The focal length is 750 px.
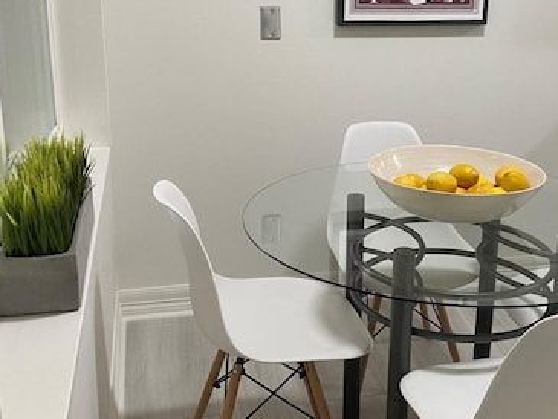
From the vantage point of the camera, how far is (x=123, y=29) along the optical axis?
8.91 ft

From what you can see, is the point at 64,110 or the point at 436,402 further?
the point at 64,110

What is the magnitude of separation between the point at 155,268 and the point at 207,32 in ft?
3.12

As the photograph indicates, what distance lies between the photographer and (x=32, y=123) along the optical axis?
2106 mm

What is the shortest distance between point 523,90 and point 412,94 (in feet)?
1.61

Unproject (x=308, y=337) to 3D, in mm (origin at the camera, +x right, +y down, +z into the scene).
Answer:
(77, 327, 1977)

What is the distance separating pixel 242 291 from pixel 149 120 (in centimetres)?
92

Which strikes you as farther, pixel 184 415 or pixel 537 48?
pixel 537 48

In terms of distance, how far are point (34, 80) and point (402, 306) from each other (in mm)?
1190

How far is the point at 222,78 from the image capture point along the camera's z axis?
2826 millimetres

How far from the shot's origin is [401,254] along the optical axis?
1.66 m

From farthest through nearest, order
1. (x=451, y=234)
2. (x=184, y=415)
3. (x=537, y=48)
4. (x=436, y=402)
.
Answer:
(x=537, y=48) → (x=184, y=415) → (x=451, y=234) → (x=436, y=402)

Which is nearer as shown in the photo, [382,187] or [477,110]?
[382,187]

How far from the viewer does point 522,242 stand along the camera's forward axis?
1.91 m

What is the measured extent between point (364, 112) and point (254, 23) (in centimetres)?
56

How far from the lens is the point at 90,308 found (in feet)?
5.79

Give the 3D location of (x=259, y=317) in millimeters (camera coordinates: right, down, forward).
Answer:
(-51, 289, 2082)

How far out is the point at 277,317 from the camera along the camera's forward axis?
82.0 inches

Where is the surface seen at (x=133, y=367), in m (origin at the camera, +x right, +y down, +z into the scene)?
(-0.50, 0.55, 2.75)

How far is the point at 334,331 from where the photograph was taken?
200 cm

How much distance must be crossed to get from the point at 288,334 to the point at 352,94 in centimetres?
124

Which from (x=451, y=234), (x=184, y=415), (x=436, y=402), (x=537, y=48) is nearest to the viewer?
(x=436, y=402)

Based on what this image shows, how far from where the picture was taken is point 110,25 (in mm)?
2702
